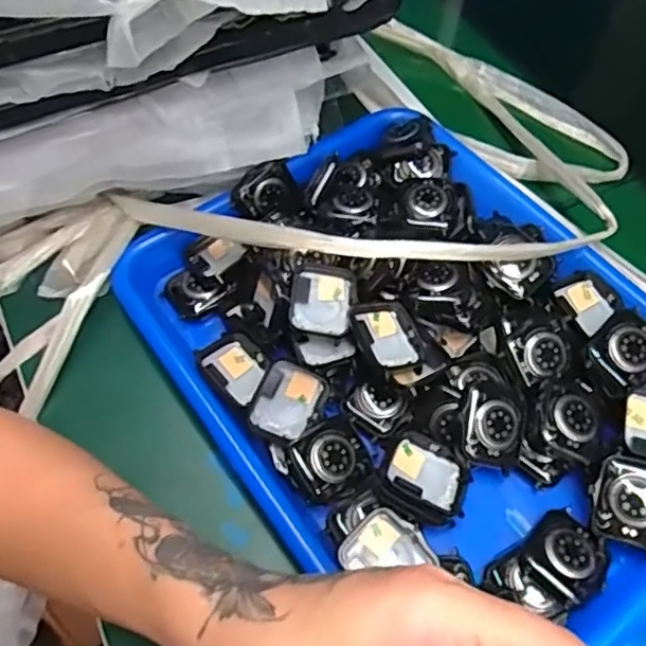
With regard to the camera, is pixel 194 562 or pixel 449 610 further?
pixel 194 562

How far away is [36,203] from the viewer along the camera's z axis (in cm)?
38.4

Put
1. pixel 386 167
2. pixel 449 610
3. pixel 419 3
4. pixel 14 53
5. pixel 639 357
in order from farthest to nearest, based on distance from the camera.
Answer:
pixel 419 3 → pixel 386 167 → pixel 639 357 → pixel 14 53 → pixel 449 610

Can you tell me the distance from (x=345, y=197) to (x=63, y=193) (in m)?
0.173

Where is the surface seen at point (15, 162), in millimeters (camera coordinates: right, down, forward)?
(-176, -92, 365)

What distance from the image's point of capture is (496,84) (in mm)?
512

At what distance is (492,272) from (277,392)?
14.4 centimetres

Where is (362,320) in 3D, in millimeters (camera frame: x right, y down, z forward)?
(22, -1, 360)

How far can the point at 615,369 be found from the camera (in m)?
0.344

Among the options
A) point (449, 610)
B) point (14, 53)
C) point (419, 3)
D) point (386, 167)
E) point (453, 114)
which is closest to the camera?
point (449, 610)

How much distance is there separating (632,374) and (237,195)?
0.258 meters

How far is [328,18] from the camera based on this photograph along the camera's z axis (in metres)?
0.370

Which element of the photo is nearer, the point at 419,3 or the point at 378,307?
the point at 378,307

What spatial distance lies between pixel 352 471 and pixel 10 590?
67.2 cm

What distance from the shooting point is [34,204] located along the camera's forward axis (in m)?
0.384

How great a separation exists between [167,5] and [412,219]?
7.25 inches

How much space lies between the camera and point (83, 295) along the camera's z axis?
15.09 inches

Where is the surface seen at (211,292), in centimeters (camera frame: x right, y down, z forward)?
(-7.0, -1.9, 39.9)

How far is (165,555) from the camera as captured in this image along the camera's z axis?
0.805ft

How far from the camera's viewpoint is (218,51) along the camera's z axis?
351 millimetres

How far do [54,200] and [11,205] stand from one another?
2.7cm

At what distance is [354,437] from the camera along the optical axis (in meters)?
0.346

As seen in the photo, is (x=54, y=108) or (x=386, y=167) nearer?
(x=54, y=108)
